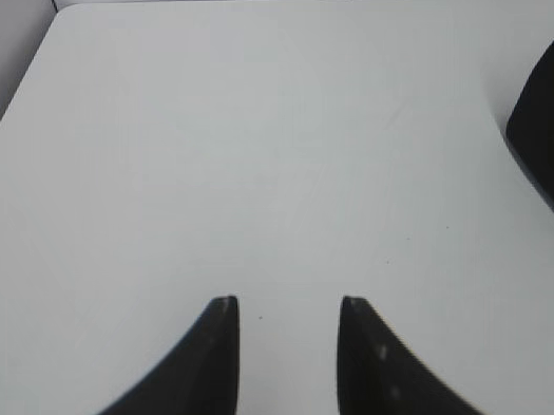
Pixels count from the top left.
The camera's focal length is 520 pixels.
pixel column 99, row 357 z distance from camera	38.4 cm.
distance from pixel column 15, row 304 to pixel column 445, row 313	33.5 cm.
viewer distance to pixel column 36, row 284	42.7 cm.
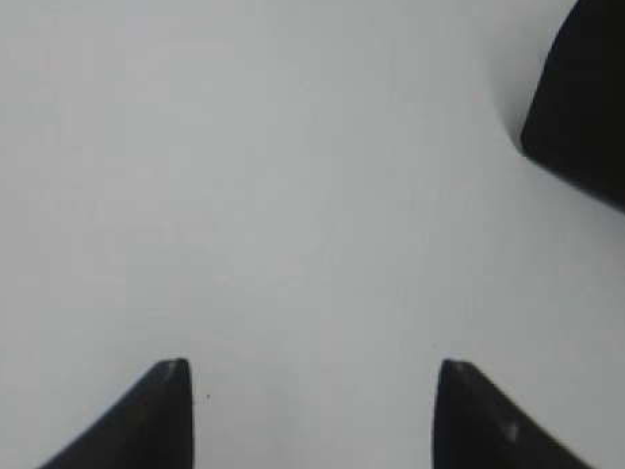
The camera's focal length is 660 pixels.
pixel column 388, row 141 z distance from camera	53.7 cm.
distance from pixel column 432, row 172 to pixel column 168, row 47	28.6 cm.
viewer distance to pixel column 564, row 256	46.0 cm.
